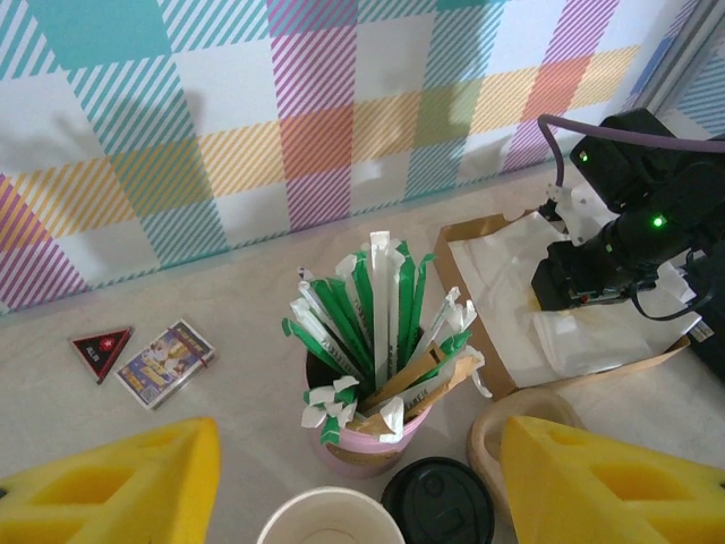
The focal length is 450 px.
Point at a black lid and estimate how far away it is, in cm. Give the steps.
Position in the image: (436, 499)
Opposite edges: (382, 500), (491, 500)
Span in pixels = 491 − 382 = 109 px
True span ≈ 9.0 cm
Depth = focal length × true span ÷ span in pixels = 450 × 9.0 ÷ 109 = 37.2 cm
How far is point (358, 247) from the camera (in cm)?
59.3
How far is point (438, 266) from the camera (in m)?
0.564
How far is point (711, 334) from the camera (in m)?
0.490
